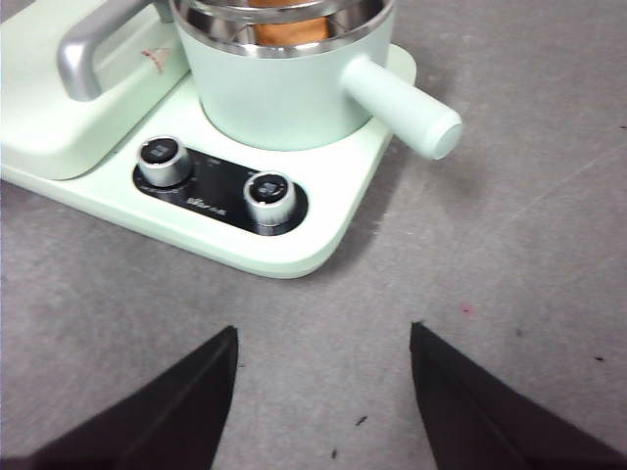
Operator: Is the steamer near column 285, row 93 less than 200 mm away from where the picture was taken?
Robot: no
Operator: Estimate the distance from the camera to pixel column 506, row 308.
Robot: approx. 317 mm
Operator: Straight-line distance, the steamer near column 285, row 93 to pixel column 589, row 343?
Robot: approx. 265 mm
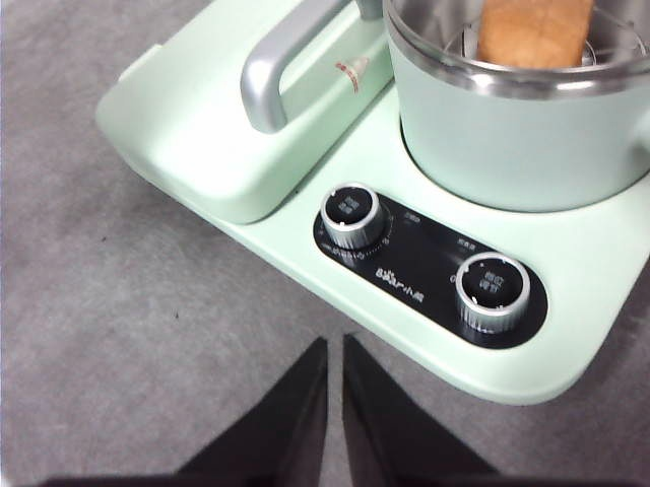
Operator: Is pixel column 174, row 328 less than 100 mm away from where the picture was taken?
Robot: no
Operator: Estimate the distance from the camera to the potato near column 535, row 30.
Robot: approx. 219 mm
Operator: Straight-line distance, the potato near column 535, row 30 to pixel column 46, row 112?
Robot: approx. 507 mm
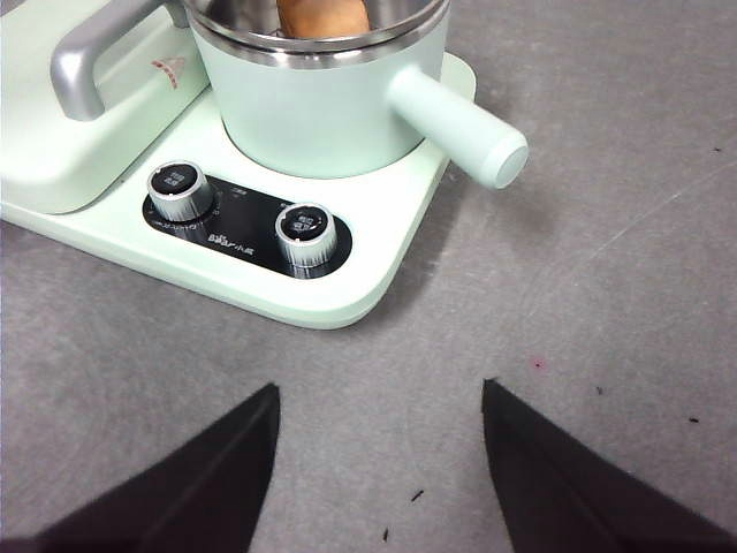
Operator: Is pixel column 15, row 387 less than 400 mm away from where the picture was taken?
Robot: yes
Operator: Estimate the distance from the camera to the potato near column 324, row 17.
Robot: approx. 300 mm
Operator: Straight-line distance, pixel column 15, row 387 to the potato near column 324, row 17?
Robot: approx. 286 mm
